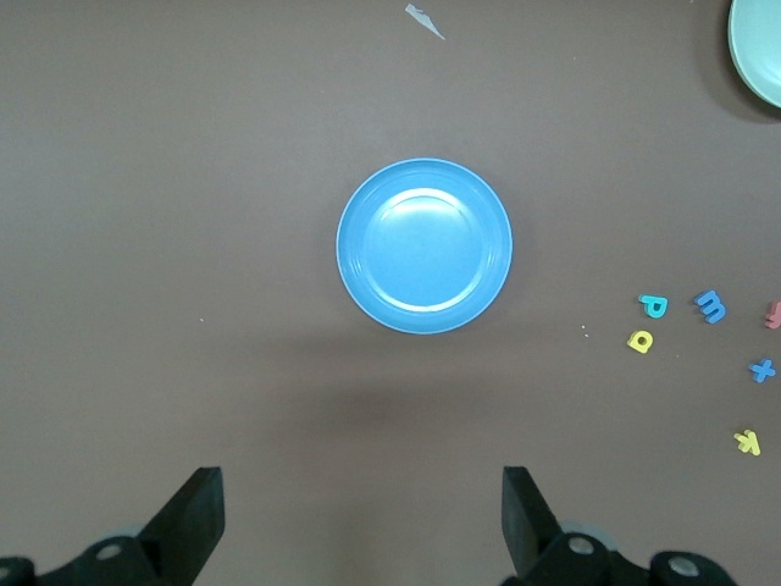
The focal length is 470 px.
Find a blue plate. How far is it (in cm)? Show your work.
Position in the image: (424, 237)
Opposite edges: (337, 246), (511, 246)
Size in the image = 511 - 337 = 174 px
Real size ~ 19.6 cm
Distance from the camera = focal length * real size / size in the image = 470 * 19.6 / 174 = 52.9 cm
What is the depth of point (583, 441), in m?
0.594
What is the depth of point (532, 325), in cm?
57.3
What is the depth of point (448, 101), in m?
0.533
